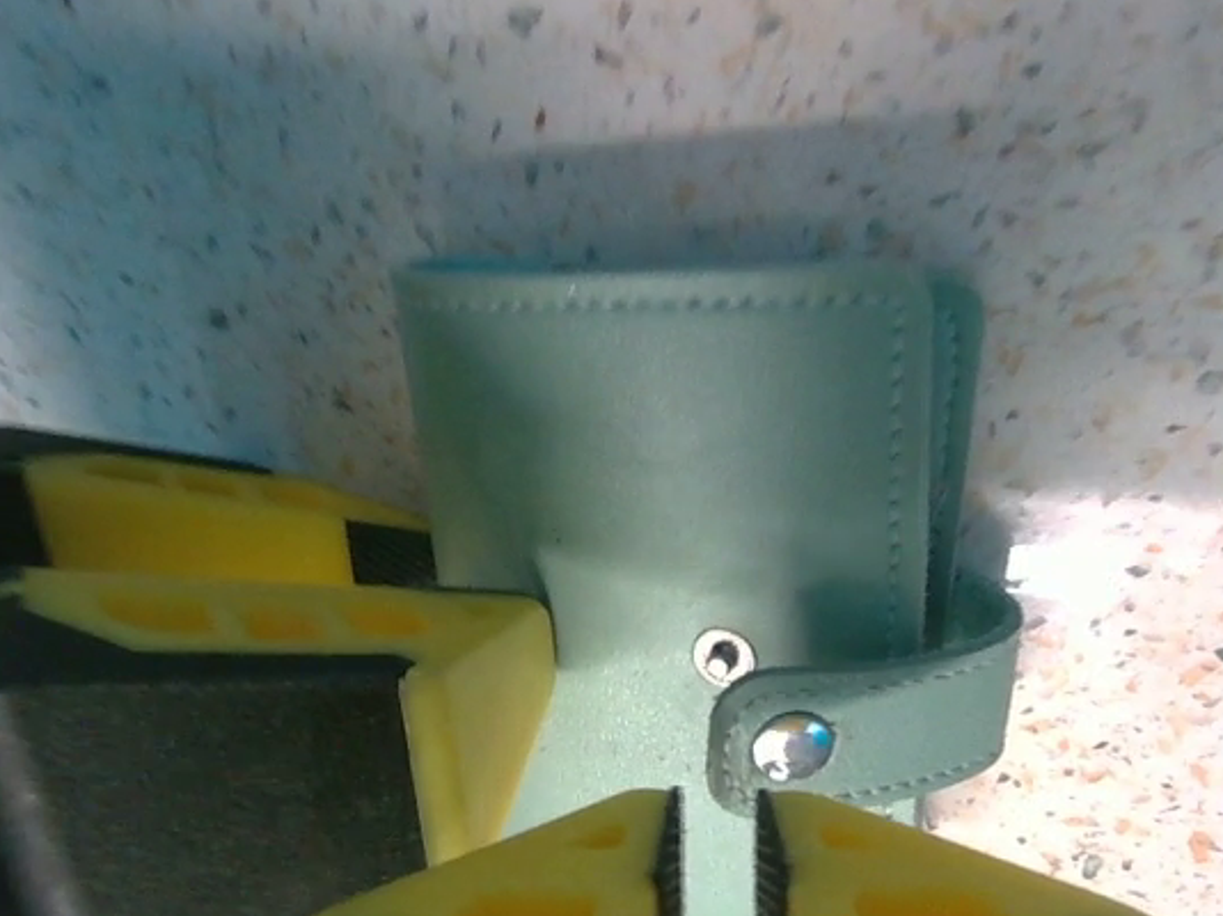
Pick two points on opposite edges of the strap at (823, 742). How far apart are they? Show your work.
Physical size ≈ 4.3 cm
Endpoints: (713, 796), (1015, 651)
Apparent size = sqrt((1015 - 713)^2 + (796 - 651)^2) = 335 px
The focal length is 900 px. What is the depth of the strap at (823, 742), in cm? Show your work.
Distance = focal length * physical size / apparent size = 900 * 4.3 / 335 = 11.6 cm
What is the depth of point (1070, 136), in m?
0.104
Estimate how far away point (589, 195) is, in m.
0.121
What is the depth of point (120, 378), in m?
0.154
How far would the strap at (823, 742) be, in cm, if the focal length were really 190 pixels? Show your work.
Distance = focal length * physical size / apparent size = 190 * 4.3 / 335 = 2.4 cm
